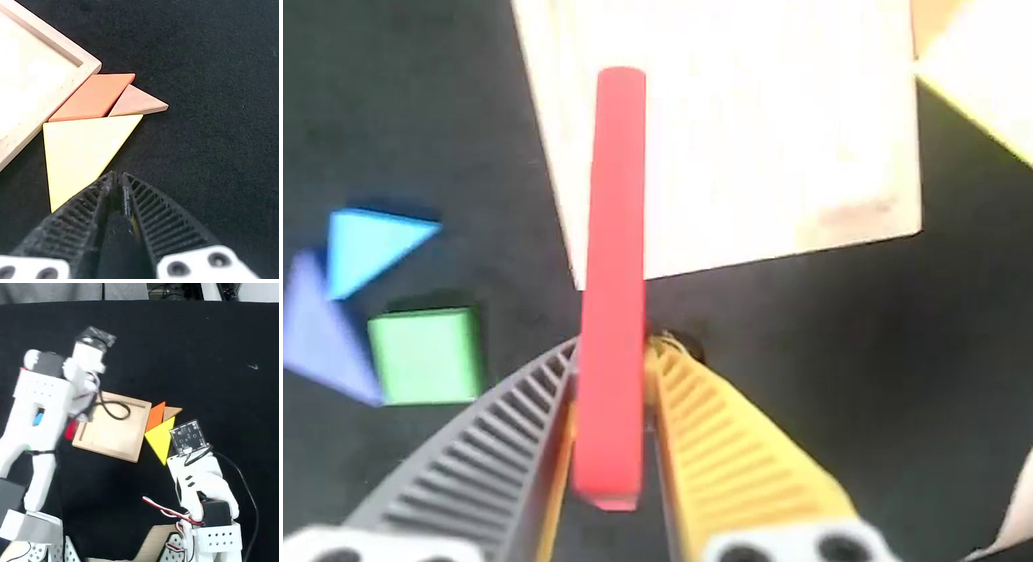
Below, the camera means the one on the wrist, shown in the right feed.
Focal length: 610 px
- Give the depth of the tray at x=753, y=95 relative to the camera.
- About 19.6 cm
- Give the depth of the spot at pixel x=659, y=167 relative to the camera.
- About 20.4 cm
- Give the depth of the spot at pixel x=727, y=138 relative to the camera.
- About 20.1 cm
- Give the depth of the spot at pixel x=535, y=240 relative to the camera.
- About 22.1 cm
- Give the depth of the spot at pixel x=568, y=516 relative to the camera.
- About 26.2 cm
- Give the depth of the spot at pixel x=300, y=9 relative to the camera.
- About 19.4 cm
